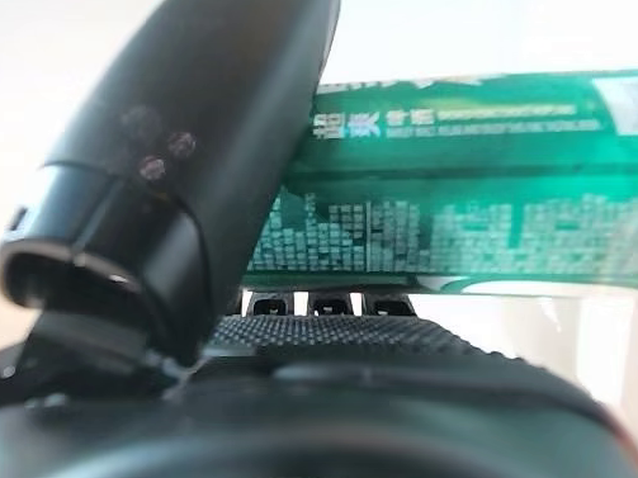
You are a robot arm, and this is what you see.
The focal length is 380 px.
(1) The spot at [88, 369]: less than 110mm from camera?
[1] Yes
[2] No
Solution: [1] Yes
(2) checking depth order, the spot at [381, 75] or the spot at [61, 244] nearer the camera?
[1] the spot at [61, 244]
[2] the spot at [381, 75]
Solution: [1] the spot at [61, 244]
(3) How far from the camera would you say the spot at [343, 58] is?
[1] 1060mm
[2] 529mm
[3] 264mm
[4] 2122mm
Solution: [3] 264mm
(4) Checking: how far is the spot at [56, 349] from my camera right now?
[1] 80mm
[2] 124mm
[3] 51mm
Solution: [3] 51mm
